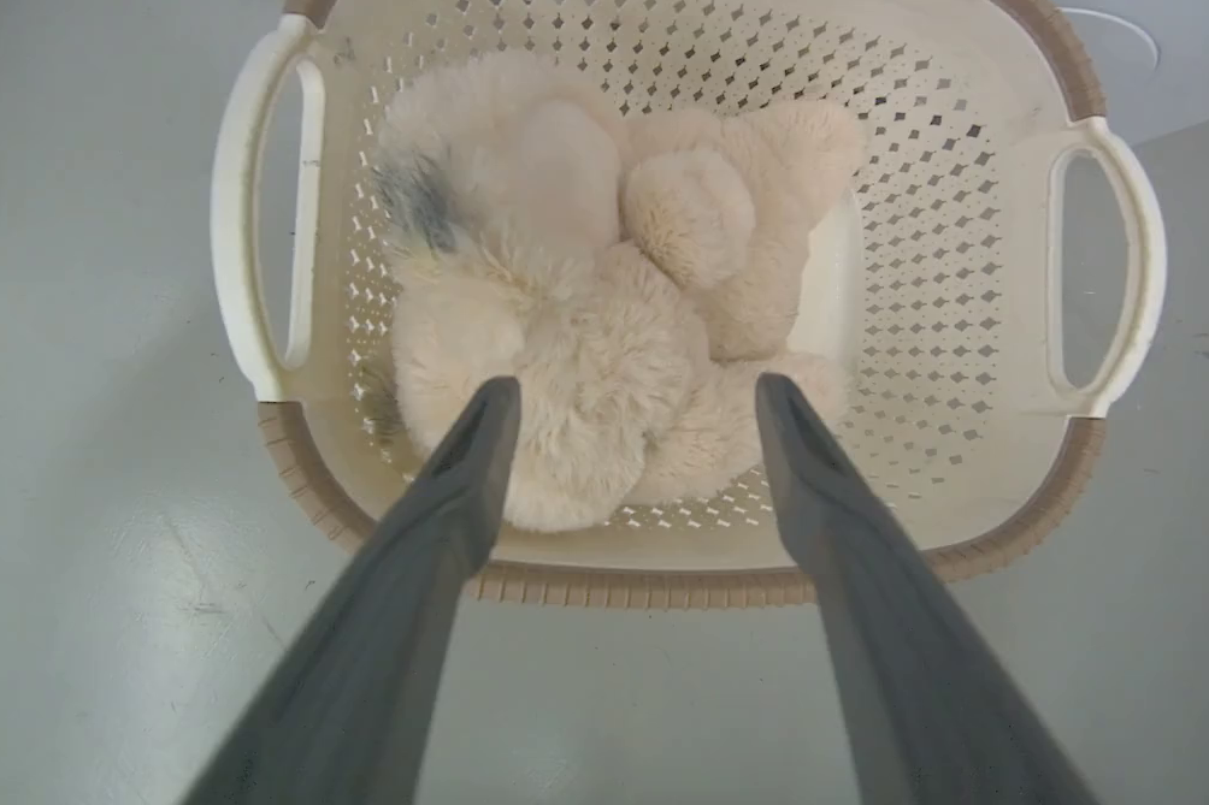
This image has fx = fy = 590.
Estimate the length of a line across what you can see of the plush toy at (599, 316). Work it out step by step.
Physical size ≈ 14.9 cm
Opposite edges: (531, 56), (648, 502)
Size in the image = sqrt((648 - 531)^2 + (502 - 56)^2) = 461 px
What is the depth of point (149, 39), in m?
0.305
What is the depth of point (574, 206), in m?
0.172
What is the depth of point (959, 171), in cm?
28.2
